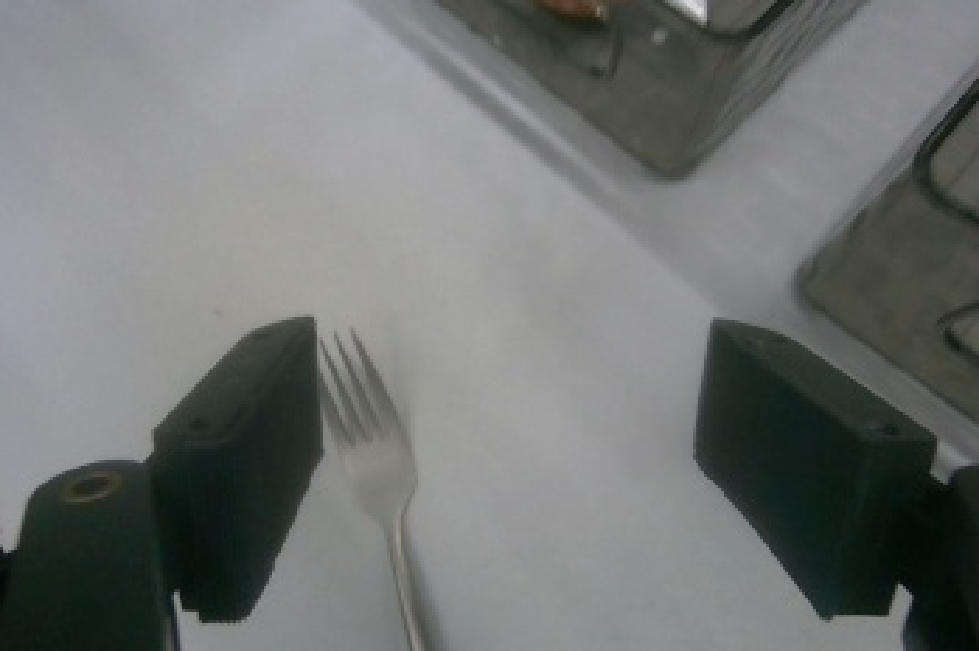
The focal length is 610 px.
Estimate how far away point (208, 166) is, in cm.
25.1
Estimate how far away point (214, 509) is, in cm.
6.7
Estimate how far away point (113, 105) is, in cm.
26.7
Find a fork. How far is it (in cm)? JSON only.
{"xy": [371, 464], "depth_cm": 20.8}
